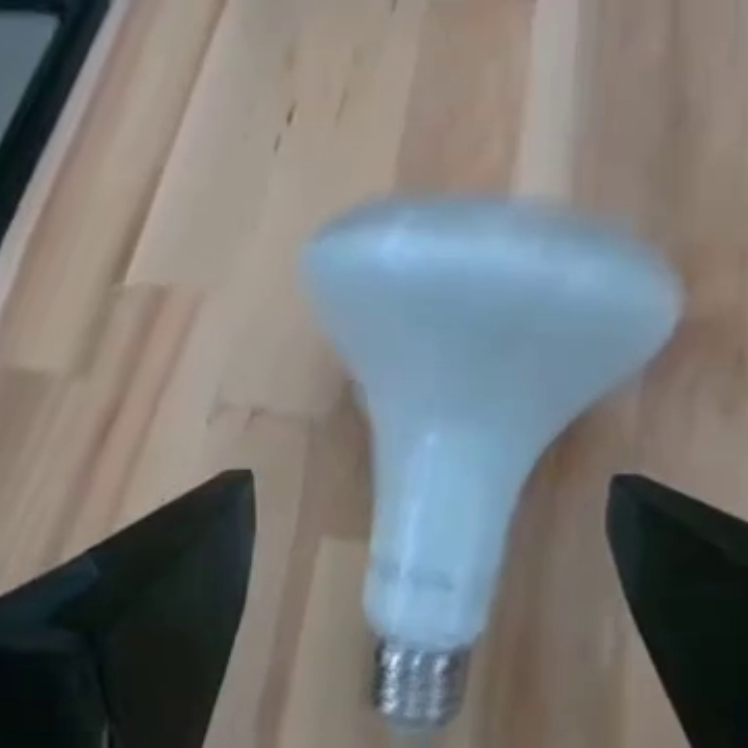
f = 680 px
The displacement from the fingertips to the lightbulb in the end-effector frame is 1.3 centimetres to the right, 2.2 centimetres up and 3.2 centimetres forward.
